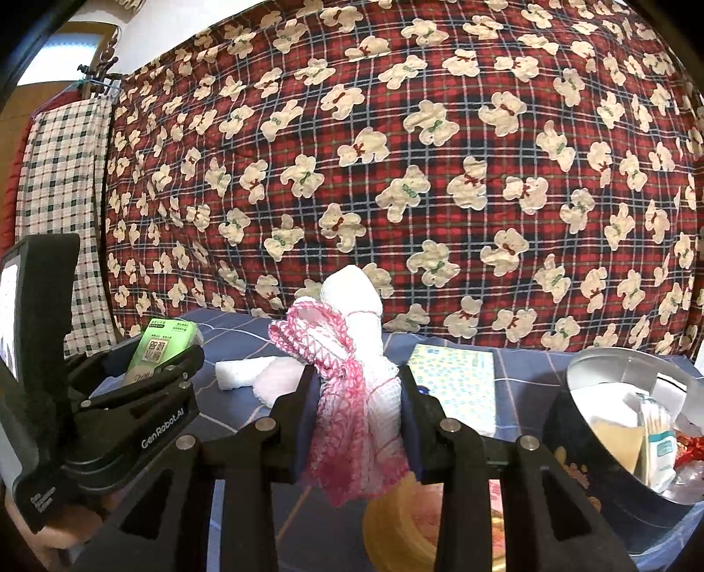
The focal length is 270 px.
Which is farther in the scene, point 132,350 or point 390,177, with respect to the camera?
point 390,177

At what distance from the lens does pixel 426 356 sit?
0.902ft

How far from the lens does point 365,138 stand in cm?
34.3

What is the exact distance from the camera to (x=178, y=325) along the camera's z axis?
176 millimetres

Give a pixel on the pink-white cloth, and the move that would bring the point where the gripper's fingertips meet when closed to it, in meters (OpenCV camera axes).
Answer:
[352, 378], offset (-0.002, -0.006, -0.023)

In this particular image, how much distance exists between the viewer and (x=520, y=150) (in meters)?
0.288

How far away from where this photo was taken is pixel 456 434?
0.229ft

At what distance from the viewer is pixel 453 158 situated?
12.54 inches

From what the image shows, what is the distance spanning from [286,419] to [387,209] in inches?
13.60

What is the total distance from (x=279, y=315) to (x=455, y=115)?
1.526 feet

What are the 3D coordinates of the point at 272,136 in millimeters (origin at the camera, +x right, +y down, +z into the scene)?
(-137, -276, 371)

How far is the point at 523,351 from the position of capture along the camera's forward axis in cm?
37.3

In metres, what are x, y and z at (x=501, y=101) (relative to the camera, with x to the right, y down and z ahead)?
(0.209, -0.287, 0.263)

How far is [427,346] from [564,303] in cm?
27.4

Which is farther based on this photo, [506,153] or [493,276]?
[493,276]

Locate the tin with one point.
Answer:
[587,484]

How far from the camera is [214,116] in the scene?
0.396m

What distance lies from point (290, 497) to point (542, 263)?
17.08 inches

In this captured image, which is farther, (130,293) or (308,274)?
(130,293)
